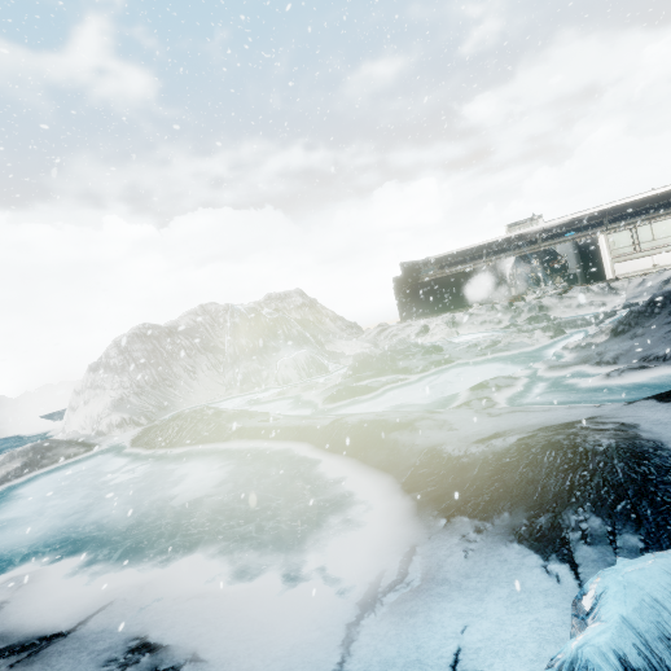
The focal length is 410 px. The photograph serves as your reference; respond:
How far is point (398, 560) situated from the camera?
16.6 feet

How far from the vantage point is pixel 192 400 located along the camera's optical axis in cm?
2211

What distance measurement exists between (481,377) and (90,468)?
13916 millimetres

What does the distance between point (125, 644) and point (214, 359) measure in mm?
22254

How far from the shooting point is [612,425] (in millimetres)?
5978

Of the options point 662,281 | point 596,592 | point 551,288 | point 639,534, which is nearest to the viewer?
point 596,592

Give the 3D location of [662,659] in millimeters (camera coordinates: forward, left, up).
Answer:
(2515, -1861, -1861)

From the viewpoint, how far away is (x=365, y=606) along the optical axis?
4.36m

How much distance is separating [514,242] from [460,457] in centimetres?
2730

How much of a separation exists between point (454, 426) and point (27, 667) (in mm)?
7172

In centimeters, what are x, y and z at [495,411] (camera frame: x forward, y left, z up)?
(891, -331, -159)

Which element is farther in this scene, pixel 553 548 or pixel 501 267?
pixel 501 267

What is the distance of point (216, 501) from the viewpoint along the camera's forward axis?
341 inches

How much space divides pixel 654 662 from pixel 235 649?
11.6ft

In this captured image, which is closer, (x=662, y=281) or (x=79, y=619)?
(x=79, y=619)

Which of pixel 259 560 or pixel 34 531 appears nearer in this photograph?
pixel 259 560

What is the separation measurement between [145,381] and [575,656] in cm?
2287

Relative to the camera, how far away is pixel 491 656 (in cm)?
342

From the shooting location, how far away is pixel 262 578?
5450 mm

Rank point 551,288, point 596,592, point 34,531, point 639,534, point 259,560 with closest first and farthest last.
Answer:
1. point 596,592
2. point 639,534
3. point 259,560
4. point 34,531
5. point 551,288

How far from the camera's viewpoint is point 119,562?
669 cm

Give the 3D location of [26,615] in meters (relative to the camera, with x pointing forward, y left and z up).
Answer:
(5.43, 4.26, -3.87)

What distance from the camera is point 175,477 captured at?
1093 cm
